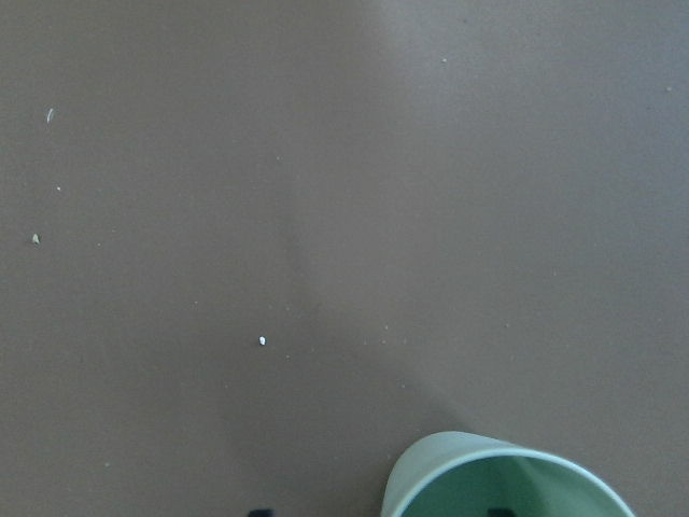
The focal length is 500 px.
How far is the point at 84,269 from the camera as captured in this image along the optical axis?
226 mm

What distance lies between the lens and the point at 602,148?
23.6 cm

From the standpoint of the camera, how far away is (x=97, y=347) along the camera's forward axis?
8.70 inches

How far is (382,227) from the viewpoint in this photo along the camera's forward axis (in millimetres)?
230

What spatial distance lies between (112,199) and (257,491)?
14.6 cm

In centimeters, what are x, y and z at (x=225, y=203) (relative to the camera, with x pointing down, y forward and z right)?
(-2.7, 23.1, -5.5)

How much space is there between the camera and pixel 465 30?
245mm

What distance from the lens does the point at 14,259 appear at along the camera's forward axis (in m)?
0.227

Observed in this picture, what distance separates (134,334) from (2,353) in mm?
59

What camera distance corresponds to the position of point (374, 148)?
9.27 inches

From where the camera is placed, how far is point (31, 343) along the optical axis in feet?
0.725

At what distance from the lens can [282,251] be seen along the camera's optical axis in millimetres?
228

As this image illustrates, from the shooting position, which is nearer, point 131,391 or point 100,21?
point 131,391

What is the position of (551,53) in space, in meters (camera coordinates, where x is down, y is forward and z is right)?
(-0.101, 0.243, 0.101)

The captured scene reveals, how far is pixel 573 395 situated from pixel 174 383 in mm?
174

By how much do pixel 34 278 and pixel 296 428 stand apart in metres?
0.136

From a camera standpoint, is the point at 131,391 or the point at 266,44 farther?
the point at 266,44

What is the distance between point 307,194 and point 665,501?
0.204 m

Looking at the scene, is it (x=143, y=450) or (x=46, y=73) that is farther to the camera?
(x=46, y=73)

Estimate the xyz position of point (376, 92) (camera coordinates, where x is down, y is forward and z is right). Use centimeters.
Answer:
(-8.1, 24.0, 1.5)

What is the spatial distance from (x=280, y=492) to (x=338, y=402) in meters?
0.044
